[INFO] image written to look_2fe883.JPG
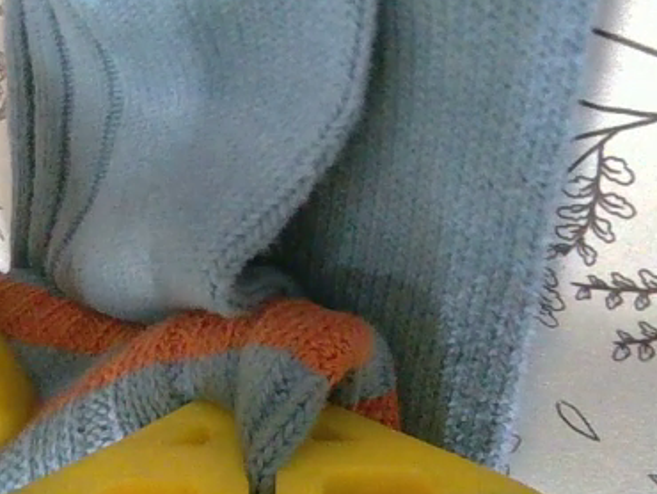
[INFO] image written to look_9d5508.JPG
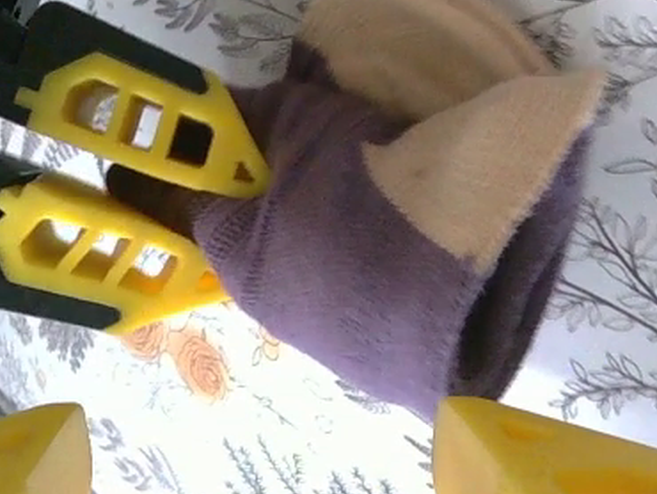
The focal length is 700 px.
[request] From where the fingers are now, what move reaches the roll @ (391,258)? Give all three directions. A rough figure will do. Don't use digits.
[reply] Right two centimetres, up zero centimetres, forward four centimetres
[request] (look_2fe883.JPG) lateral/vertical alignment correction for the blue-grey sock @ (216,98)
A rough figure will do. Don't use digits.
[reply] Left one centimetre, up four centimetres
